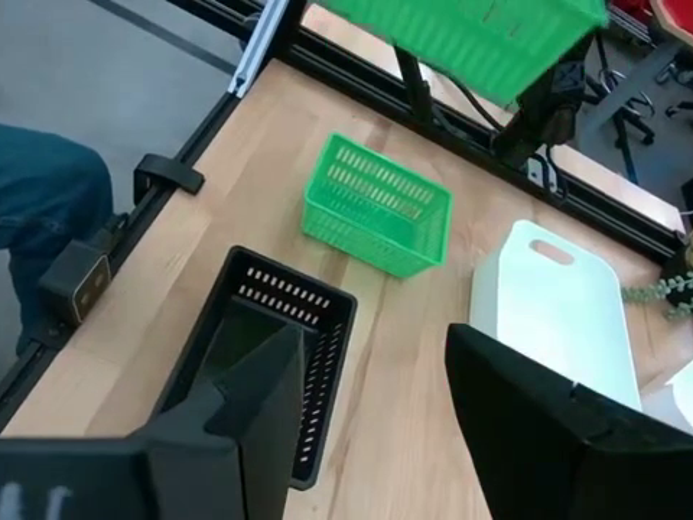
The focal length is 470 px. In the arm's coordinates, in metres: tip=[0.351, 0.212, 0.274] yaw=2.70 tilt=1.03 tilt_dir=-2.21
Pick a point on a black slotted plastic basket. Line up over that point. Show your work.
Black slotted plastic basket: pixel (264, 296)
Spot straight below the gripper: (221, 515)
Offset right in the image ≈ 0.012 m
Offset up in the image ≈ 0.164 m
Image right, in the arm's axes = (cos(yaw), sin(yaw)) = (cos(2.70), sin(2.70)) = (-0.904, 0.427)
Image up, in the arm's axes = (-sin(yaw), cos(yaw)) = (-0.427, -0.904)
Move = offset right × image right + offset up × image up = 0.012 × (-0.904, 0.427) + 0.164 × (-0.427, -0.904) = (-0.081, -0.143) m
Target = tip + move = (0.351, 0.212) + (-0.081, -0.143) = (0.270, 0.069) m
Length of the move = √((-0.081)² + (-0.143)²) = 0.164 m
Lined up to begin with (within 0.02 m)? 0.164 ≥ 0.02, so no
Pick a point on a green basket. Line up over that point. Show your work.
Green basket: pixel (377, 211)
Spot straight below the gripper: (221, 515)
Offset right in the image ≈ 0.133 m
Offset up in the image ≈ 0.312 m
Image right, in the arm's axes = (cos(yaw), sin(yaw)) = (cos(2.70), sin(2.70)) = (-0.904, 0.427)
Image up, in the arm's axes = (-sin(yaw), cos(yaw)) = (-0.427, -0.904)
Move = offset right × image right + offset up × image up = 0.133 × (-0.904, 0.427) + 0.312 × (-0.427, -0.904) = (-0.253, -0.225) m
Target = tip + move = (0.351, 0.212) + (-0.253, -0.225) = (0.098, -0.013) m
Length of the move = √((-0.253)² + (-0.225)²) = 0.339 m
Lined up to begin with (within 0.02 m)? 0.339 ≥ 0.02, so no
